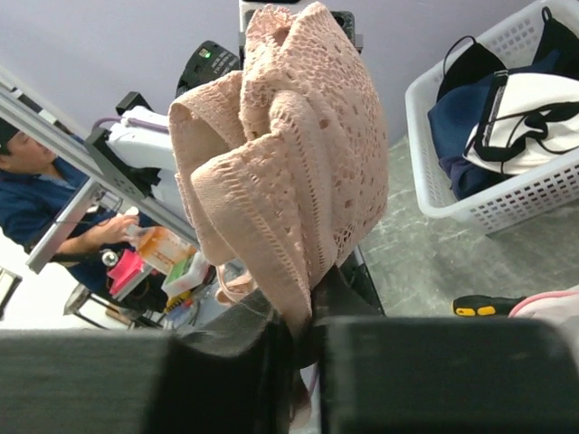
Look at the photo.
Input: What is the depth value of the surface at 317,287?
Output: 4.2 inches
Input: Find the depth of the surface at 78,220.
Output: 39.2 inches
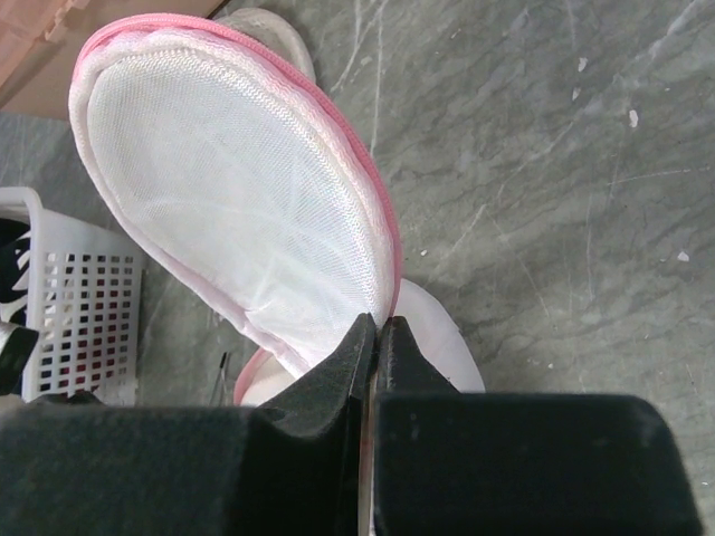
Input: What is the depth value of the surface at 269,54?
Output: 4.7 inches
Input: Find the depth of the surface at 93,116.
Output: 6.2 inches
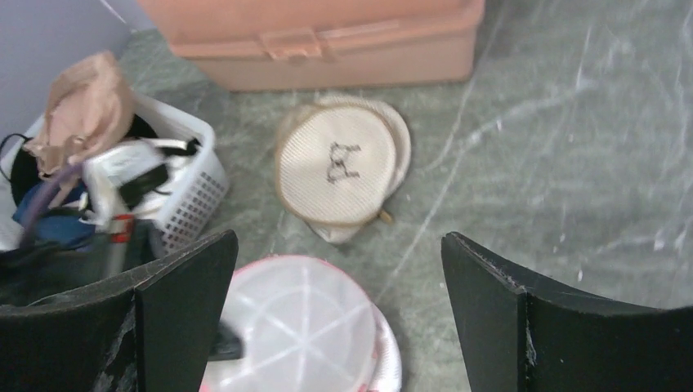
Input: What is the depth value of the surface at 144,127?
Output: 20.7 inches
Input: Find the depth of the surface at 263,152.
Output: 20.4 inches
